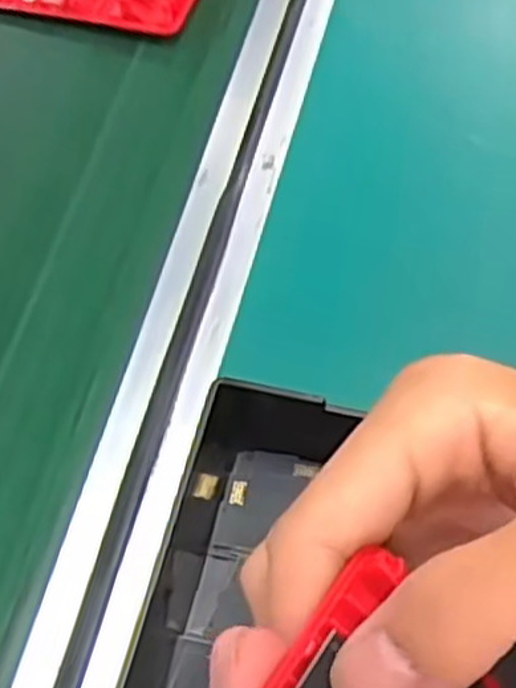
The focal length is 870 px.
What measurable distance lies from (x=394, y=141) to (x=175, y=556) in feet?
1.581

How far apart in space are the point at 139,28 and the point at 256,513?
281 millimetres

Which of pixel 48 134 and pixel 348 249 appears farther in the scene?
pixel 348 249

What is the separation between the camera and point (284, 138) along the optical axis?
1.404 ft

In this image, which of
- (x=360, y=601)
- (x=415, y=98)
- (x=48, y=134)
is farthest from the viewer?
(x=415, y=98)

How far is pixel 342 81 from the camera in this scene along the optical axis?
0.679 meters

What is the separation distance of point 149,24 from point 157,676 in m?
0.333

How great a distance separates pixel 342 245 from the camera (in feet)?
2.522

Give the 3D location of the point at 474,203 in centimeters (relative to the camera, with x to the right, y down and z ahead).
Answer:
(18.4, -11.7, 74.4)

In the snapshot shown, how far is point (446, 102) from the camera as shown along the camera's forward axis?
26.87 inches

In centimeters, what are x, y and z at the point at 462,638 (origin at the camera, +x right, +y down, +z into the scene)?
(3.6, 5.2, 14.6)

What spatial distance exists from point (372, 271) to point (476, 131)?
14.9 cm

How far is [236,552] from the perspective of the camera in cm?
31.1

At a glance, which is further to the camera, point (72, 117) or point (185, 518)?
point (72, 117)

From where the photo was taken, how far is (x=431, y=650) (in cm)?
14.7

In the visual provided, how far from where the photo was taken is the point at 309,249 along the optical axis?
77.1 centimetres

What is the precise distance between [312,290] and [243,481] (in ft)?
1.556

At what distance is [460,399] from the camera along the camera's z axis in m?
0.183

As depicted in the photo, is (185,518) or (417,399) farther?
(185,518)

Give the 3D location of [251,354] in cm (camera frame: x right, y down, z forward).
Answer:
(-0.5, 1.2, 79.6)

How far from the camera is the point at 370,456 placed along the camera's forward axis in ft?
0.592

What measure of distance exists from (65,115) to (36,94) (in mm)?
18

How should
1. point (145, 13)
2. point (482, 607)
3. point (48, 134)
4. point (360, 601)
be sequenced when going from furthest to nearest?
point (48, 134)
point (145, 13)
point (360, 601)
point (482, 607)
